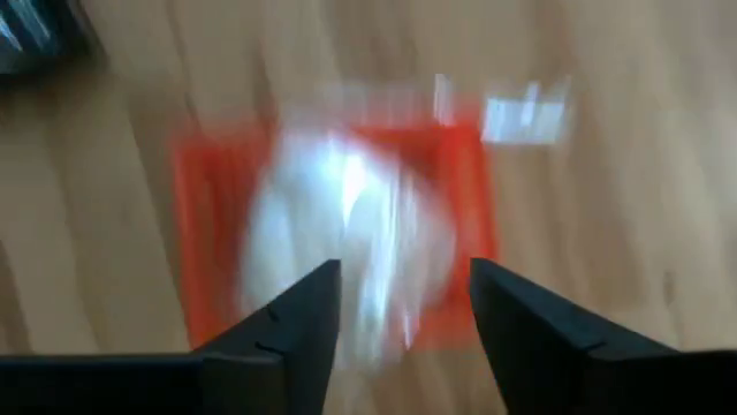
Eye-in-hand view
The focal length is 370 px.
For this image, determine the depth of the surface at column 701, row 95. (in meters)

0.247 meters.

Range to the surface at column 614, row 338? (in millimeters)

I'd estimate 62 millimeters.

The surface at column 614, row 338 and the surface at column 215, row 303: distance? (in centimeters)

approx 20.9 centimeters

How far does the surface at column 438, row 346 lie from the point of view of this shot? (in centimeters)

About 22.8 centimeters from the camera.

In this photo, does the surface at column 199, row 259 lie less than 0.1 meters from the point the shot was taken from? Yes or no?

no

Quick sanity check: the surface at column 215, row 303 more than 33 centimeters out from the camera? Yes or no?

no

